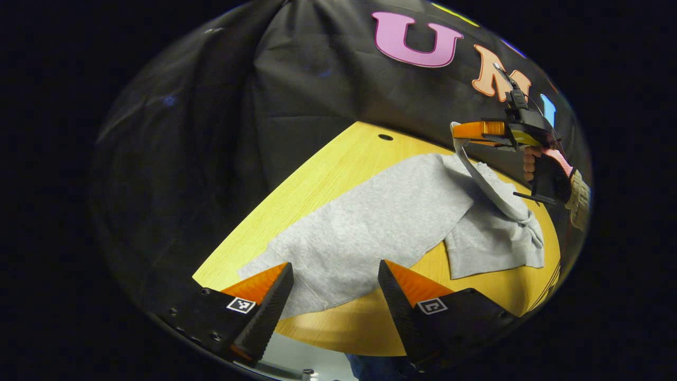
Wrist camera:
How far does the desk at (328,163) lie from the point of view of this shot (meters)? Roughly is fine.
0.35

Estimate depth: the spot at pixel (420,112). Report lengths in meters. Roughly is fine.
0.49

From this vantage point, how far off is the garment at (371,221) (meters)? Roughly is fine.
0.23

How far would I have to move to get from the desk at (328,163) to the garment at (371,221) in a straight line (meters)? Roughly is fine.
0.18

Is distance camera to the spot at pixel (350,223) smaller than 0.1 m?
No

